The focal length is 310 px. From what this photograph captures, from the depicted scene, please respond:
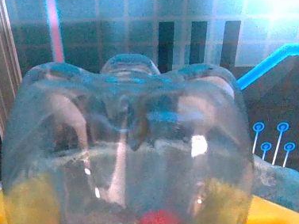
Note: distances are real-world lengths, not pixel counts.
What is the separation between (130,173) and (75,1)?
36.8cm

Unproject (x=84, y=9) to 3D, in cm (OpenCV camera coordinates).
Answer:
(-8.4, -13.3, 38.4)

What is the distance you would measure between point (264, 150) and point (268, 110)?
3.10 inches

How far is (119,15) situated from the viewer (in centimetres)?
39.1

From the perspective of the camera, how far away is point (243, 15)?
1.306 ft

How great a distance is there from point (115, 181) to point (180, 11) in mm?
370

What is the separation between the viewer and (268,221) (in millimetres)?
70

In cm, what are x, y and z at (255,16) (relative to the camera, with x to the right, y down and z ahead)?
(13.5, -12.3, 39.9)

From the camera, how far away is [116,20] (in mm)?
394

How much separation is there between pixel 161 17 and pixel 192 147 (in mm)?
362

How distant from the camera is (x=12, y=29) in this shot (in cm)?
39.3

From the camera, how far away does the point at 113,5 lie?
384 millimetres

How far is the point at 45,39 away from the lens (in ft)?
1.326

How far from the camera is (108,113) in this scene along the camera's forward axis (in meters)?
0.060

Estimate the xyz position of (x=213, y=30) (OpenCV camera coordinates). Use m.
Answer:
(0.084, -0.108, 0.408)

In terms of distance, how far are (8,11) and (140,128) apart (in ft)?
1.289

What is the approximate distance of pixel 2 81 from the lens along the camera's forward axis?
410 millimetres
